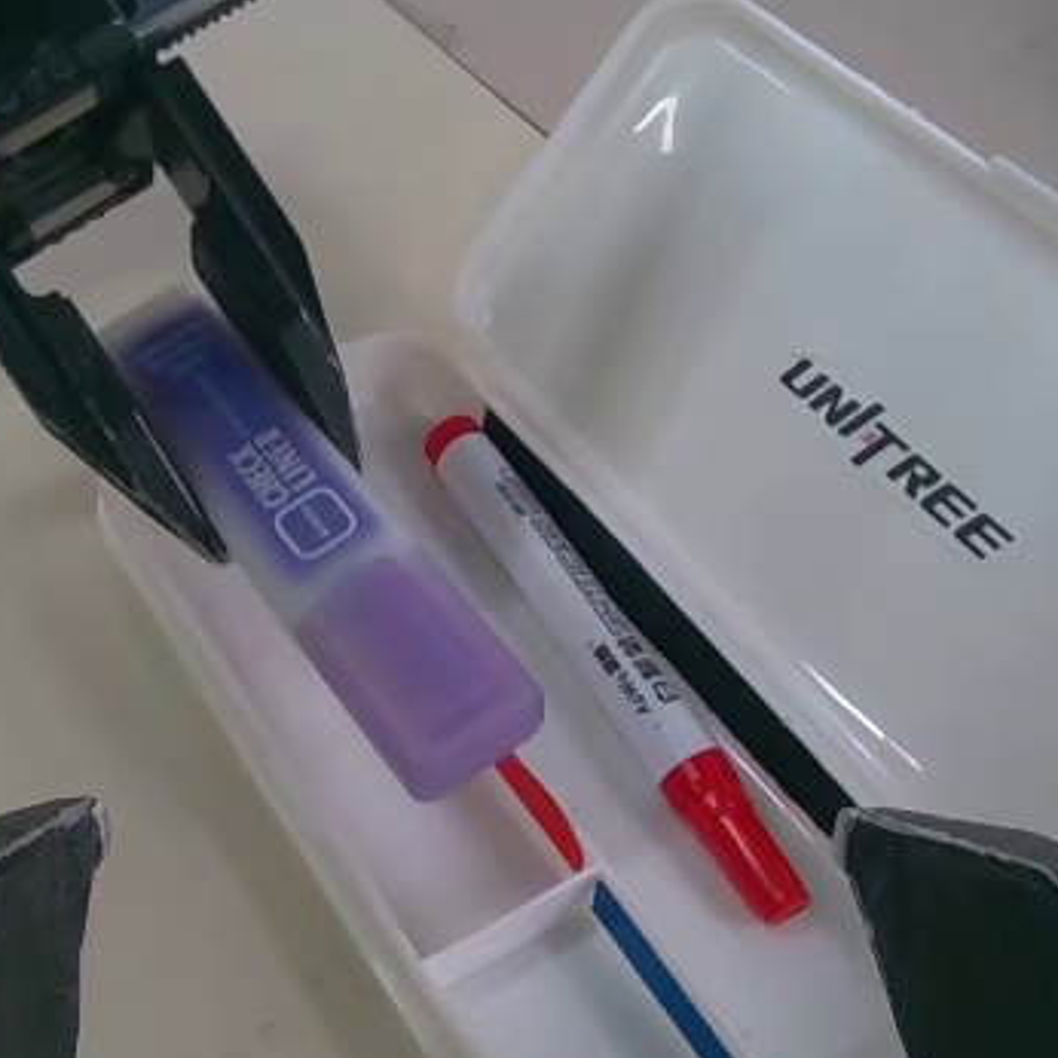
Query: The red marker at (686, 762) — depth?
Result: 21.9cm
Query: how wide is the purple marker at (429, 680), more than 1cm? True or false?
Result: true
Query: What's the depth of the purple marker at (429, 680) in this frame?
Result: 19.0cm
